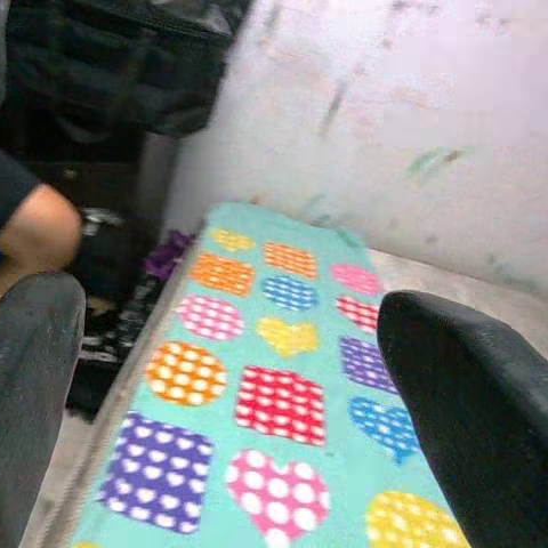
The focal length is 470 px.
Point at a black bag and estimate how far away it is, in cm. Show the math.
Pixel: (107, 63)
Edges: (10, 70), (223, 70)
Span in the image = 223 - 10 = 213 px
Actual span ≈ 43.7 cm
Distance = focal length × actual span / span in the image = 470 × 43.7 / 213 = 96.4 cm
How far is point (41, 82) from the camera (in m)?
0.944
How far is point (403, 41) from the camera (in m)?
1.150
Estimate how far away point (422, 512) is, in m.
0.583
